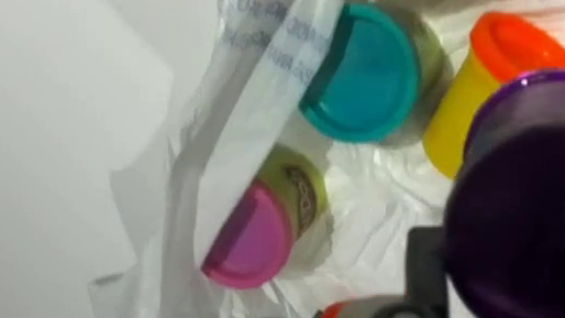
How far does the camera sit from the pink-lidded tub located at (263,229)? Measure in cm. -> 33.3 centimeters
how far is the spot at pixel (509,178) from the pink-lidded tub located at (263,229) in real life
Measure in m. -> 0.201 meters
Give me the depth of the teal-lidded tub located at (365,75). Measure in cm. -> 29.5 centimeters
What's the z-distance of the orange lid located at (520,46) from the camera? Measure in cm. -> 29.3 centimeters
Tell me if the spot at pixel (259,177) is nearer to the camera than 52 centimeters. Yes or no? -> yes
